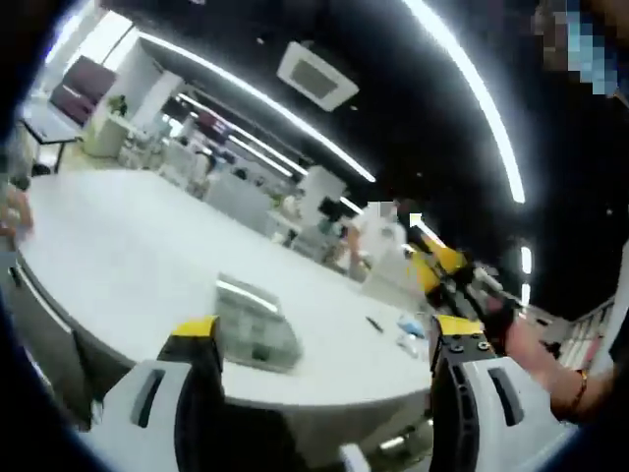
(1) From where this photo was taken, how far away is the surface at column 319, row 368 in centimetres? Answer in JSON.
Solution: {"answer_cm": 33.9}
(2) From where this photo was taken, how far away is the surface at column 322, row 395 in centimetres? Answer in JSON.
Solution: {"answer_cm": 26.0}
(3) From where this photo was taken, how far away is the surface at column 414, row 362 in centimetres? Answer in JSON.
Solution: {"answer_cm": 40.1}
